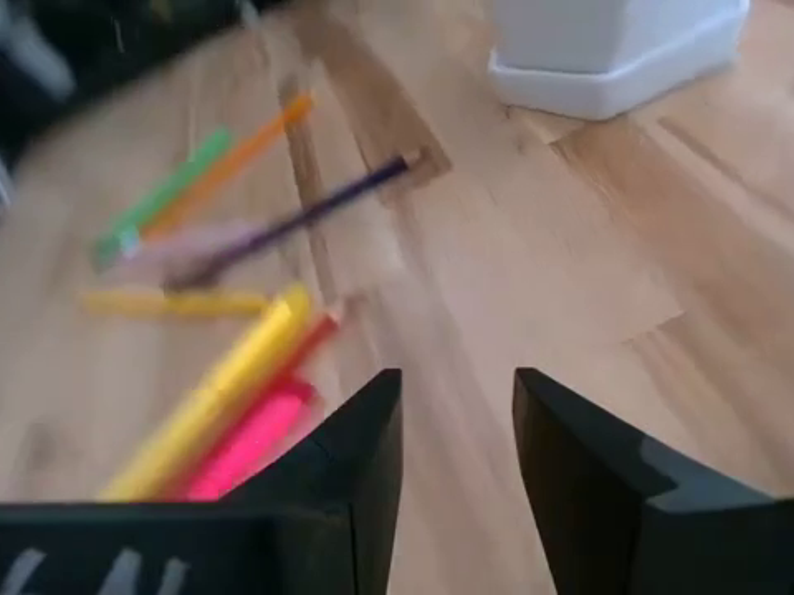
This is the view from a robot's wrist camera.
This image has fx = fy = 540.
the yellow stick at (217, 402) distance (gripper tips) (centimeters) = 16
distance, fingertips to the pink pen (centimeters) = 13
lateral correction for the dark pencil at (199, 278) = left
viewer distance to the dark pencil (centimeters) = 31
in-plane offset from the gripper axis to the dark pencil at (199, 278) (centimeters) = left by 14, down by 4
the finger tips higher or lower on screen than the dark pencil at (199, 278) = lower
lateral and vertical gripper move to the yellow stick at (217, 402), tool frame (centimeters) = left by 10, down by 7
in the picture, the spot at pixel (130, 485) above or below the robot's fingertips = below
